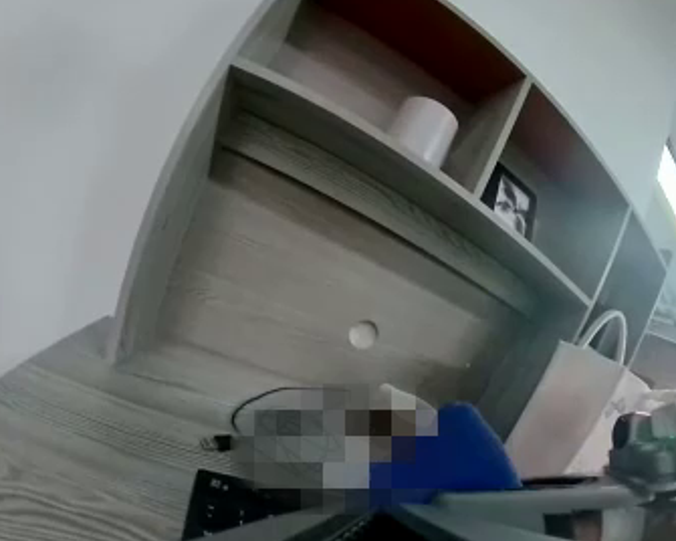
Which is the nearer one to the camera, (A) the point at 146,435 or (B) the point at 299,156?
(A) the point at 146,435

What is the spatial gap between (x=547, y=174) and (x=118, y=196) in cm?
72.7

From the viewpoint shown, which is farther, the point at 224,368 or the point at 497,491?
the point at 224,368

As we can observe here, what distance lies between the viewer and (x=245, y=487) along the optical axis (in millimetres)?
166

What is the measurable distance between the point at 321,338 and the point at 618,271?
29.55 inches

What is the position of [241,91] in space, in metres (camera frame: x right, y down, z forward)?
(-0.113, -0.211, 0.348)

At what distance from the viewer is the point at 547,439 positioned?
1.082 ft

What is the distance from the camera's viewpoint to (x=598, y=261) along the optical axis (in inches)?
17.73

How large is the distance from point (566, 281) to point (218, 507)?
525 mm

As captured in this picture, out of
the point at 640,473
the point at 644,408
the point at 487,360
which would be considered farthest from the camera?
the point at 487,360

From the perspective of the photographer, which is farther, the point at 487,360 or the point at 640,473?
the point at 487,360

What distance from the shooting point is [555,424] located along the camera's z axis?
0.331 meters

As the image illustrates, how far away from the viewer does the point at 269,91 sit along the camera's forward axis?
1.069 ft

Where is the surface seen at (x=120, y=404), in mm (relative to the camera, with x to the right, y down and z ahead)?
(-203, 109, 232)

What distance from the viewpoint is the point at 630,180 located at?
0.638 metres

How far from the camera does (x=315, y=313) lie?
474 millimetres

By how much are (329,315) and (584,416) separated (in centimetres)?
40.9

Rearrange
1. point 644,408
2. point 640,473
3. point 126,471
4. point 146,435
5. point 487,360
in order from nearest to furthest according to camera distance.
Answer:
1. point 640,473
2. point 126,471
3. point 146,435
4. point 644,408
5. point 487,360

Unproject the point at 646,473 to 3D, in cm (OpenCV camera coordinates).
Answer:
(14.2, 8.3, 7.6)

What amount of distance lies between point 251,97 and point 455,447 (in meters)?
0.410

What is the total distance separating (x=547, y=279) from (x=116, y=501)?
1.931 feet

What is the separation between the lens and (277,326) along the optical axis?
463 mm

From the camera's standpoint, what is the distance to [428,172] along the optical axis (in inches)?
13.57
